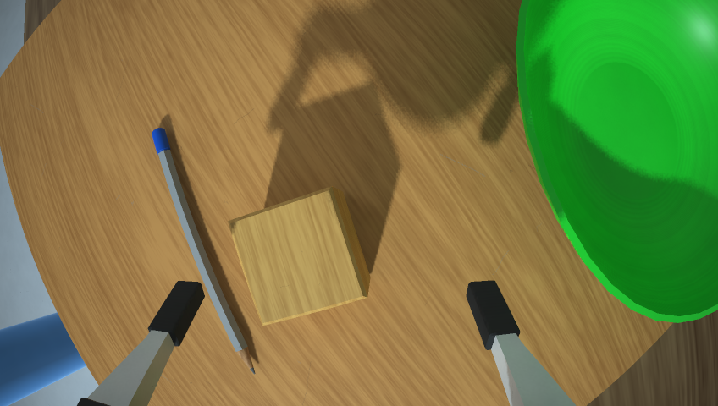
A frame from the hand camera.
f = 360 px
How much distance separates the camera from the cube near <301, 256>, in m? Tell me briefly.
Estimated at 0.128 meters.

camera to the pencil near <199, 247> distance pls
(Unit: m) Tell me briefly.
About 0.168 meters from the camera.

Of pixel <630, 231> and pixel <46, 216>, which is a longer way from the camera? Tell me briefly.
The farther one is pixel <46, 216>.

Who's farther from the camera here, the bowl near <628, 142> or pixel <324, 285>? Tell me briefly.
That's the bowl near <628, 142>.

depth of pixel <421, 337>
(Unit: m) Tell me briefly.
Around 0.167 meters.

